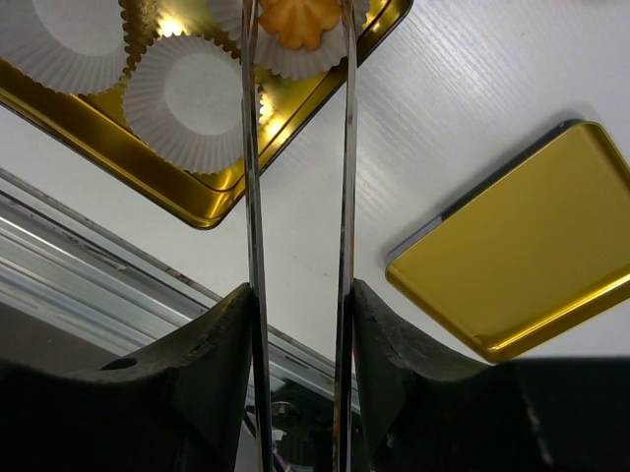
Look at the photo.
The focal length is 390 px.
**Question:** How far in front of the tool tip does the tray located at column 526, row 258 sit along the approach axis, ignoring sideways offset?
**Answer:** That'd be 107mm.

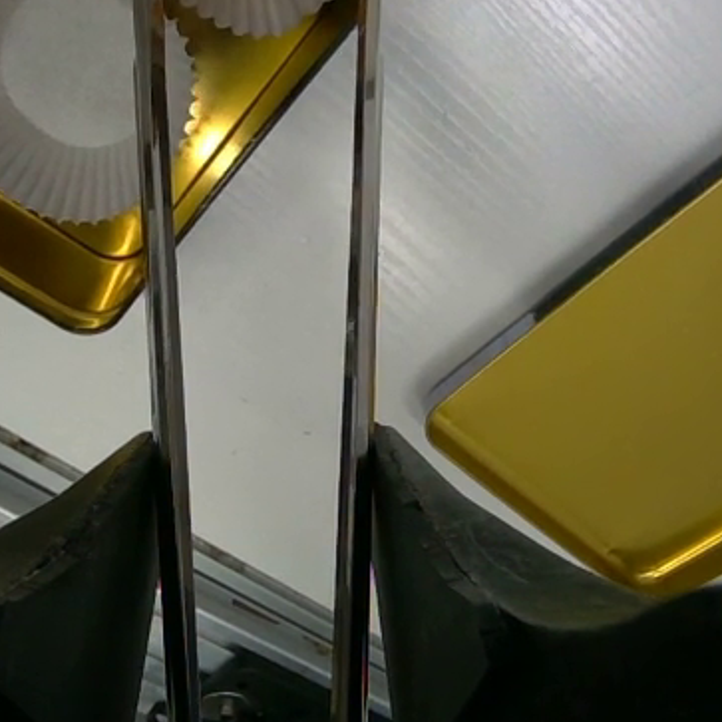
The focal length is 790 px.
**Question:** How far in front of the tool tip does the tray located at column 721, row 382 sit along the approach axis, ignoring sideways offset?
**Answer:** That'd be 108mm.

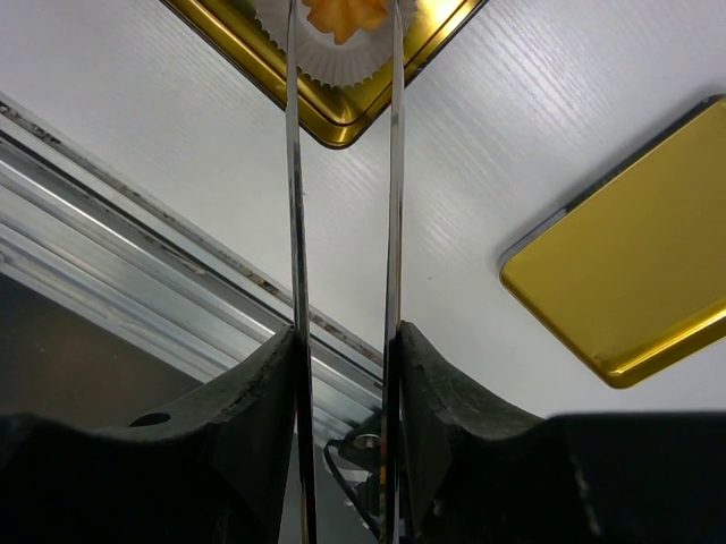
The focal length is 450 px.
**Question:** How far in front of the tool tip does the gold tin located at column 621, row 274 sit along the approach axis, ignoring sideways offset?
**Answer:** That'd be 127mm.

